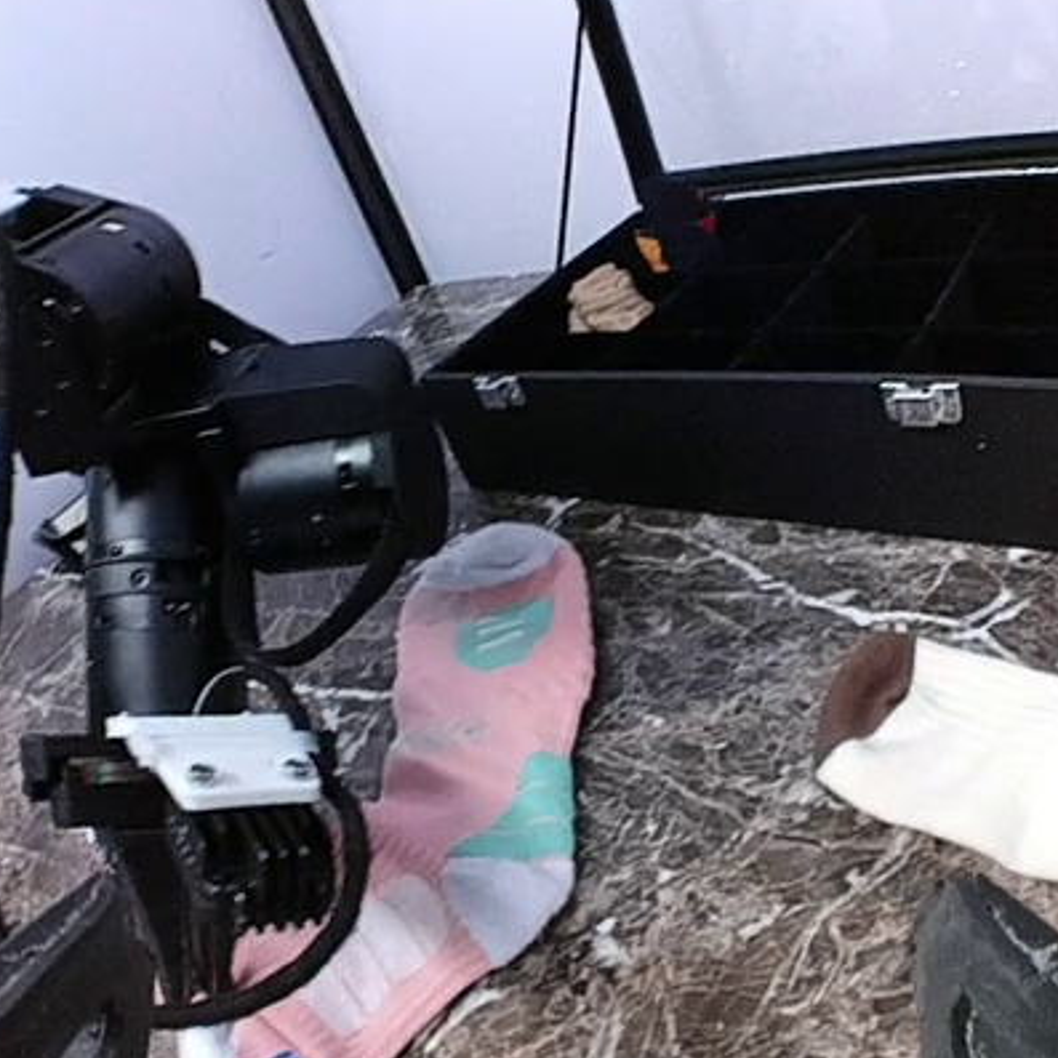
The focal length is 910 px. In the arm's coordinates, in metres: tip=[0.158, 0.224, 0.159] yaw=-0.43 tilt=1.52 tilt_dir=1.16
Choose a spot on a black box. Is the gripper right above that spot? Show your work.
Black box: at (902, 347)
Going straight down, the gripper lands: below the image
Offset right in the image ~ 0.151 m
Offset up in the image ~ 0.342 m
Image right, in the arm's axes = (cos(yaw), sin(yaw)) = (cos(-0.43), sin(-0.43)) = (0.909, -0.417)
Image up, in the arm's axes = (-sin(yaw), cos(yaw)) = (0.417, 0.909)
Move = offset right * image right + offset up * image up = 0.151 * (0.909, -0.417) + 0.342 * (0.417, 0.909) = (0.280, 0.248) m
New position = tip + move = (0.158, 0.224) + (0.280, 0.248) = (0.438, 0.472) m
Length of the move = sqrt(0.280**2 + 0.248**2) = 0.374 m
Lined up (within 0.02 m)? 0.374 >= 0.02, so no
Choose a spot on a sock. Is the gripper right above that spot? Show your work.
Sock: at (475, 819)
Going straight down, the gripper lands: below the image
Offset right in the image ~ -0.077 m
Offset up in the image ~ 0.157 m
Image right, in the arm's axes = (cos(yaw), sin(yaw)) = (cos(-0.43), sin(-0.43)) = (0.909, -0.417)
Image up, in the arm's axes = (-sin(yaw), cos(yaw)) = (0.417, 0.909)
Move = offset right * image right + offset up * image up = -0.077 * (0.909, -0.417) + 0.157 * (0.417, 0.909) = (-0.005, 0.175) m
New position = tip + move = (0.158, 0.224) + (-0.005, 0.175) = (0.153, 0.399) m
Length of the move = sqrt((-0.005)**2 + 0.175**2) = 0.175 m
Lined up (within 0.02 m)? 0.175 >= 0.02, so no
